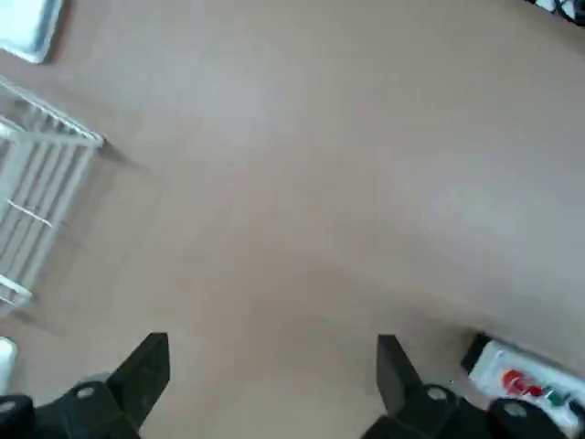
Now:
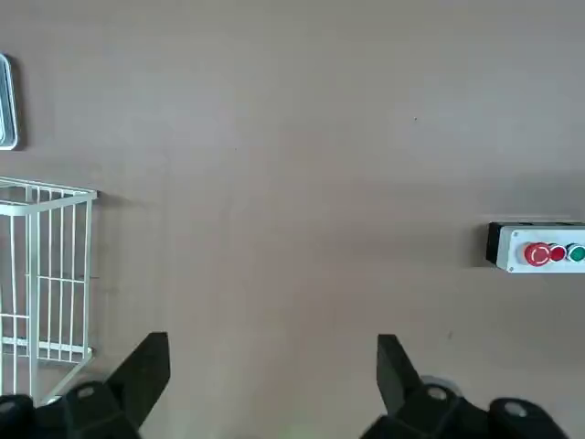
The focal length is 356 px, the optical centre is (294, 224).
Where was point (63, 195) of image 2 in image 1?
[69, 130]
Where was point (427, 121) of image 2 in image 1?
[460, 207]
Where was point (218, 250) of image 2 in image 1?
[202, 248]
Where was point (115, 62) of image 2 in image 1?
[177, 21]
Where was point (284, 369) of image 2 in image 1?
[219, 391]
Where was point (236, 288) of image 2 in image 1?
[204, 293]
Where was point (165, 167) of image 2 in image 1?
[184, 145]
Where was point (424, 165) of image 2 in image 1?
[439, 248]
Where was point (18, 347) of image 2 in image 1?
out of view
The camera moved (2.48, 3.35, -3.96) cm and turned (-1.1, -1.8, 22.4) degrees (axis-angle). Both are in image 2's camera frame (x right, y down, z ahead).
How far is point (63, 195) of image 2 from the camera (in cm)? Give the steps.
Match in image 1: (69, 130)
Lens distortion: small
Corrected for the turn = (69, 130) rotated by (1.1, 1.8, -22.4) degrees = (64, 214)
Shift in y = 214 - 195 = 19 px
Pixels from centre = 214 - 224 = -10 px
Depth = (focal length * move down - pixels from centre * move ahead) / shift = (356 * 3.35 - (-10) * (-3.96)) / 19 = (1192.6 - 39.6) / 19 = 1153 / 19 = 60.7 cm
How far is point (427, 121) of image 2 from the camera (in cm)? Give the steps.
Match in image 1: (460, 207)
Lens distortion: small
Corrected for the turn = (460, 207) rotated by (1.1, 1.8, -22.4) degrees = (453, 135)
Shift in x = 453 - 427 = 26 px
Pixels from centre = 453 - 294 = 159 px
Depth = (focal length * move right - pixels from centre * move ahead) / shift = (356 * 2.48 - 159 * (-3.96)) / 26 = (882.88 - (-629.64)) / 26 = 1512.52 / 26 = 58.2 cm
